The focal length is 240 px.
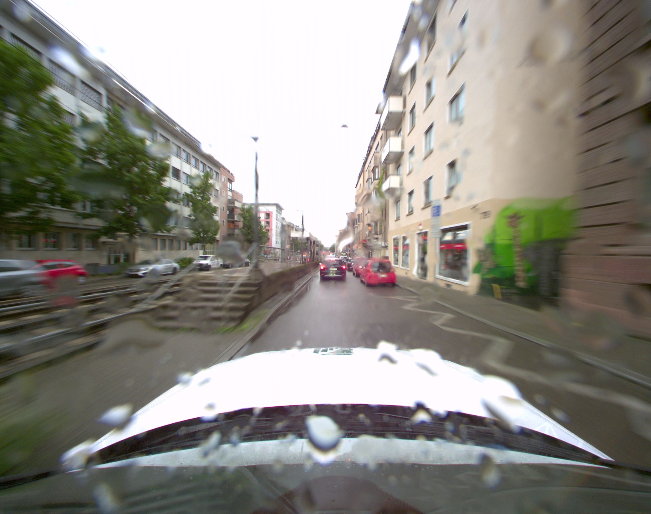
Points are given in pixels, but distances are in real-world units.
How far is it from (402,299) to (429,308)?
5.30ft

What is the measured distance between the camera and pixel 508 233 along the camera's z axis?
8596 millimetres

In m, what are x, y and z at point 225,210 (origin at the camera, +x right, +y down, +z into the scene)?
(-20.35, -8.68, 47.48)

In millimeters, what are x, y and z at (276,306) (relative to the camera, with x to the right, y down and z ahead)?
(-1552, 1451, 7091)

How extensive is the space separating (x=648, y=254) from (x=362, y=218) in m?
40.8

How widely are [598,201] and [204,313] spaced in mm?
8777

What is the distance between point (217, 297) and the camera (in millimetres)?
6003

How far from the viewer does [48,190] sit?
14349 millimetres

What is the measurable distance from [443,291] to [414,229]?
691 cm

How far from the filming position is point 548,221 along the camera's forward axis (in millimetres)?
8566

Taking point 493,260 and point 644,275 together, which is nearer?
point 644,275

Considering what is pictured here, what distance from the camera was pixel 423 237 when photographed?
50.5ft

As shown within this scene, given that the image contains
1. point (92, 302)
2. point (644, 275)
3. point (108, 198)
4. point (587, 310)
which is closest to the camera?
point (644, 275)

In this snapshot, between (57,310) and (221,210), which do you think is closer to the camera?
(57,310)

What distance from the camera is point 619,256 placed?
4.62 meters

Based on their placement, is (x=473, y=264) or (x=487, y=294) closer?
(x=487, y=294)

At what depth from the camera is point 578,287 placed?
5382 millimetres

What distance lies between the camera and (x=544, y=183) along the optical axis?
8.56 m

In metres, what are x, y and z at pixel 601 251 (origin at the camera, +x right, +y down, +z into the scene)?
(5.50, -0.08, 4.93)

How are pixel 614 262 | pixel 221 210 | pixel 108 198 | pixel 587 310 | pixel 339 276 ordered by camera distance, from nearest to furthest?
pixel 614 262 → pixel 587 310 → pixel 339 276 → pixel 108 198 → pixel 221 210

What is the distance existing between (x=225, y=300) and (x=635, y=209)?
28.5ft

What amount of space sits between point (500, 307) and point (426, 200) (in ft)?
30.2

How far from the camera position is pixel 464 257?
1075cm
